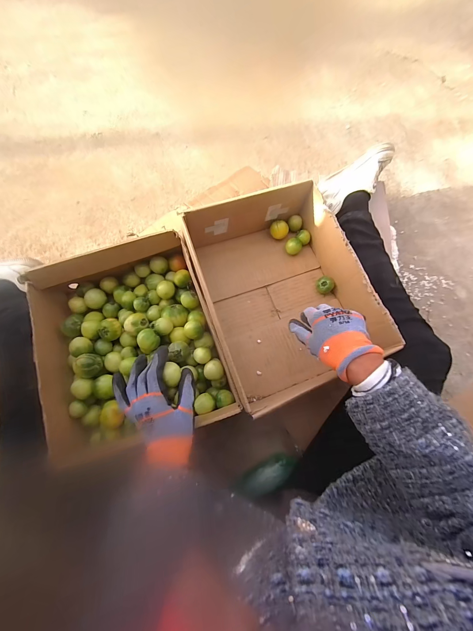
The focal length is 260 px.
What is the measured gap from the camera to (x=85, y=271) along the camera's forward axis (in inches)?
19.46

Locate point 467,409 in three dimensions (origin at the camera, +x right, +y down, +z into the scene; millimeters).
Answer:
(509, 206, 570)

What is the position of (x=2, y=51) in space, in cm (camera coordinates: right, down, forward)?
(-83.7, -94.4, 92.5)

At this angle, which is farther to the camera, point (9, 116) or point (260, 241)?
point (9, 116)

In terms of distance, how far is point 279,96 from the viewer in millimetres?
923

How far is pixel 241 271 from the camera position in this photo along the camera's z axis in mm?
554

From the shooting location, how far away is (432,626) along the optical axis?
131 mm

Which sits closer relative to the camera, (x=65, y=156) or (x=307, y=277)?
(x=307, y=277)

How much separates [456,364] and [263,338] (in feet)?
1.555

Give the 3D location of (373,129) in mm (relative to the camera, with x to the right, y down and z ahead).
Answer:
(451, -610, 848)

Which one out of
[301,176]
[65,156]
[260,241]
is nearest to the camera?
[260,241]

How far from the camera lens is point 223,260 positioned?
1.807 ft

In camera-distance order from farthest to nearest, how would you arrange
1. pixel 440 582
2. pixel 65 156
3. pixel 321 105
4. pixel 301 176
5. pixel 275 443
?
pixel 321 105 → pixel 65 156 → pixel 301 176 → pixel 275 443 → pixel 440 582

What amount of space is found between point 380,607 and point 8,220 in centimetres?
100.8

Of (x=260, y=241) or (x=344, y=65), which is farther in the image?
(x=344, y=65)

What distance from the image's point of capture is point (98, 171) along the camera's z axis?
0.775 meters

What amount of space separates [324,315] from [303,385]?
189 millimetres

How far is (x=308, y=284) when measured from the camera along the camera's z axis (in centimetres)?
55.7

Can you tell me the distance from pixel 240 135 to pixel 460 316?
0.825 metres

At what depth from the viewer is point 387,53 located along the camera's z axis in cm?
97.8

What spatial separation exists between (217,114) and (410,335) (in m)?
0.929

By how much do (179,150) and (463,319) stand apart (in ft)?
3.005

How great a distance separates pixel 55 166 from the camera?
0.779 m
